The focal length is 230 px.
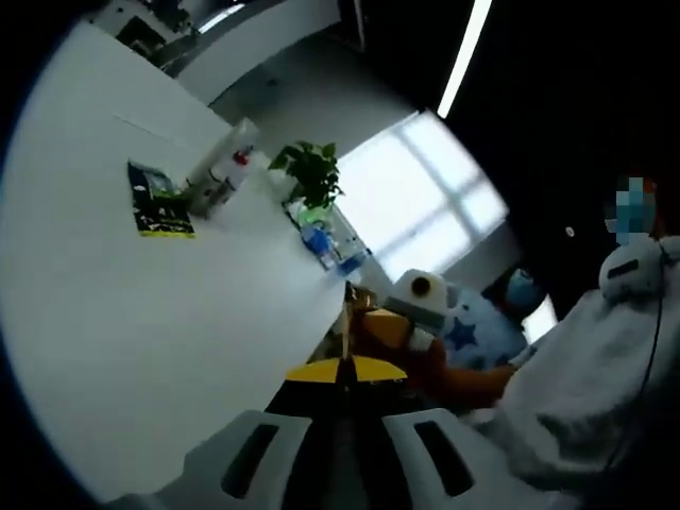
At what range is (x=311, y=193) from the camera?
105.5 cm

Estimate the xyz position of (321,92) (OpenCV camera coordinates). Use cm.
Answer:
(-29.9, -215.9, 243.4)

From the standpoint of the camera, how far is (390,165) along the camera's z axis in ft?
7.976

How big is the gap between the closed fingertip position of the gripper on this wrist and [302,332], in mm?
357

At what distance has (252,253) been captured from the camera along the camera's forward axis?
1.551 ft

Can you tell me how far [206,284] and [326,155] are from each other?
3.295 ft

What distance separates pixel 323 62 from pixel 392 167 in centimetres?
202.5

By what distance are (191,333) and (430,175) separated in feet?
8.754

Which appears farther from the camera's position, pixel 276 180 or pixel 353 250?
pixel 353 250

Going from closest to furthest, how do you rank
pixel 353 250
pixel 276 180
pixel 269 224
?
pixel 269 224, pixel 276 180, pixel 353 250

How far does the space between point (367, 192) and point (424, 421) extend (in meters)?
2.542

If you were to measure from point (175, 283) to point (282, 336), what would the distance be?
21.1 centimetres

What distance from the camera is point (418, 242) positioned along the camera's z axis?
2401mm

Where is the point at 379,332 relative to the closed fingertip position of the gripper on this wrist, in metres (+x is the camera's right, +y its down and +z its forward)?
(0.028, 0.004, 0.028)

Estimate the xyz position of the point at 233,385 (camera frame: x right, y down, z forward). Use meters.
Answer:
(-0.130, 0.154, 0.210)

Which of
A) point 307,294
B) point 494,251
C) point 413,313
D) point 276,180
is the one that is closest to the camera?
point 413,313

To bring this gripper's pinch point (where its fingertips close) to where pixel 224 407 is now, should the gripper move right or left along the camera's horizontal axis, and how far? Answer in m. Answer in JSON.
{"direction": "left", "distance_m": 0.125}

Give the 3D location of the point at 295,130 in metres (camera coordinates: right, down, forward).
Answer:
(-0.603, -1.568, 2.482)

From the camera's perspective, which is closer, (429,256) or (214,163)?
(214,163)

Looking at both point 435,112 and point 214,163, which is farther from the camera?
point 435,112

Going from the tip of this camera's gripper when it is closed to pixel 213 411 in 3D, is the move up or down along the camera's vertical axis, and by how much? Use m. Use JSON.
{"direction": "down", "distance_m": 0.110}

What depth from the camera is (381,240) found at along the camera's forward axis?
245.3 centimetres

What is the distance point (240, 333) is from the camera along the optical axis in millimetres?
286

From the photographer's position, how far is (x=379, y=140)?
2442mm

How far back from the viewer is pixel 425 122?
2.366 metres

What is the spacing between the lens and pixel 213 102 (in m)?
2.434

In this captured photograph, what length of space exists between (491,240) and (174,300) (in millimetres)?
2860
